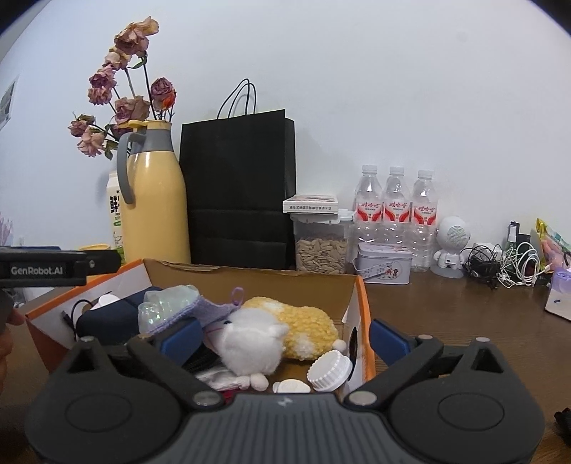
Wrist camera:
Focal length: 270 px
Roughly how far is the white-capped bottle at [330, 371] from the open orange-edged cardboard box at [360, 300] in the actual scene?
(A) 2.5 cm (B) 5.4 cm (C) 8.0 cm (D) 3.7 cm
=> C
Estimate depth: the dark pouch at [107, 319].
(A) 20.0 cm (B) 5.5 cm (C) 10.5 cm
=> A
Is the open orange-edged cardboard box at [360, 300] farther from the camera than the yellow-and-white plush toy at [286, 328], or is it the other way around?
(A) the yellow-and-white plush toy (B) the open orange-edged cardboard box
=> B
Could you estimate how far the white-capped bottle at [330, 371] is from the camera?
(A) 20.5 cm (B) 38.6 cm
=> A
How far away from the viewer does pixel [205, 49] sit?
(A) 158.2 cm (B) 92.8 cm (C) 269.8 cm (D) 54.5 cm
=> D
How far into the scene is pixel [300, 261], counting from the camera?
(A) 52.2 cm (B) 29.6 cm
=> A
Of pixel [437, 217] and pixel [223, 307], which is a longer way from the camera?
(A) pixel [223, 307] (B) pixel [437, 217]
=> B
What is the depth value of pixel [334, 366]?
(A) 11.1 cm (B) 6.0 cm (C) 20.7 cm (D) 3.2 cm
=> C
